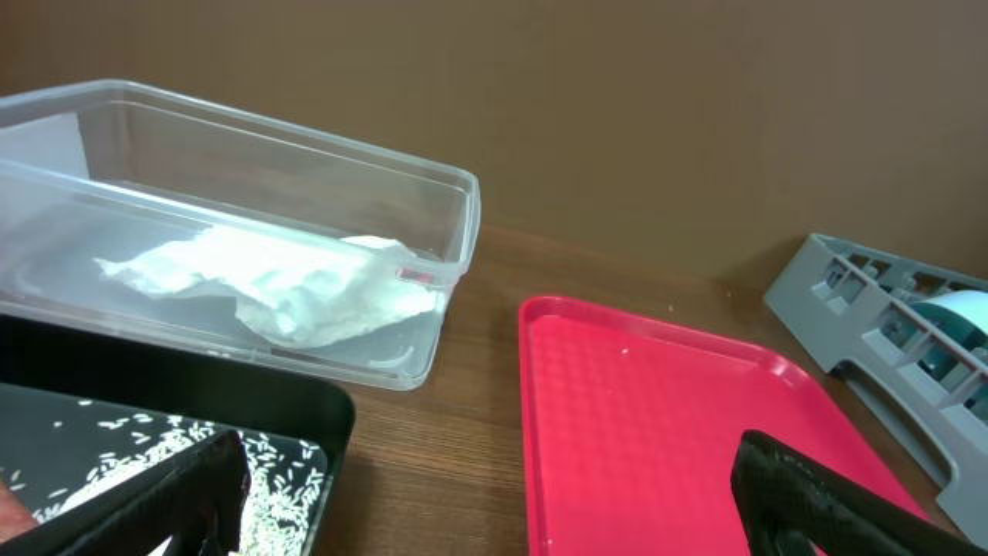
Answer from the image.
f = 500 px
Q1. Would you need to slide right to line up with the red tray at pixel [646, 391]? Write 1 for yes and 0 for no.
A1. 1

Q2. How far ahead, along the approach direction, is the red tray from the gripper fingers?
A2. 10.2 in from the fingertips.

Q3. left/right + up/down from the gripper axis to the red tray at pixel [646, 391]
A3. Shift 4.9 in to the right and 7.6 in down.

